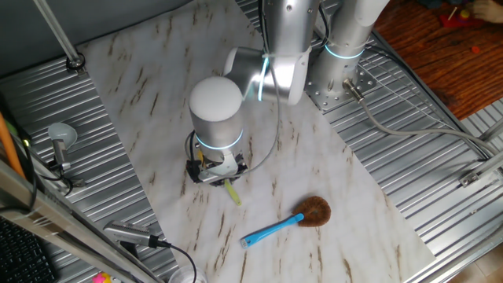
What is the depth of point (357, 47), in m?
1.047
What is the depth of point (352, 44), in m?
1.031
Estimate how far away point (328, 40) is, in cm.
107.2
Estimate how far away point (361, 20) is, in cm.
94.7
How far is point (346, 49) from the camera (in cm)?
105.2
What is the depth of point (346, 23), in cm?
97.7
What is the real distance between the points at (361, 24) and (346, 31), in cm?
4.5
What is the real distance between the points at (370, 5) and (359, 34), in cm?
11.2
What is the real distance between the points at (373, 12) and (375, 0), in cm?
4.8
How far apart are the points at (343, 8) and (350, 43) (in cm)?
11.0
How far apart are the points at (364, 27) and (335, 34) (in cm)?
8.5
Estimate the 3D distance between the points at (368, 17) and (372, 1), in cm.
6.3
